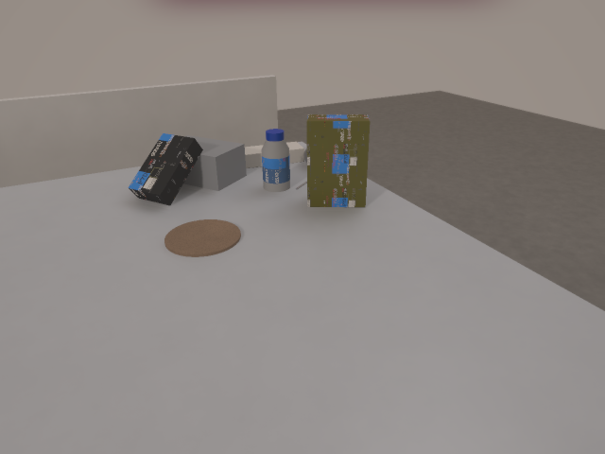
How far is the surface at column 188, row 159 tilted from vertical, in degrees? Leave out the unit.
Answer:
1
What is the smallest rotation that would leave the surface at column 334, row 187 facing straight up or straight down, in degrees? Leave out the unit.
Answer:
90
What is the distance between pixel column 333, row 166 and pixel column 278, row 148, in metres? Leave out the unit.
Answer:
0.110
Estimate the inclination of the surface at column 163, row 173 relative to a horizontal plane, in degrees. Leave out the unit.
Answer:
35
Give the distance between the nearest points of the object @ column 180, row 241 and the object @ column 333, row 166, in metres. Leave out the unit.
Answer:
0.123
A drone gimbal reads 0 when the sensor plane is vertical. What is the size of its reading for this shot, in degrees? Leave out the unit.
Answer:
27
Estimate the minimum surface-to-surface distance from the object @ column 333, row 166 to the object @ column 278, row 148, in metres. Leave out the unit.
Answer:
0.046
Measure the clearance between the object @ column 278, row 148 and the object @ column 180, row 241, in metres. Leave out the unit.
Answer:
0.132
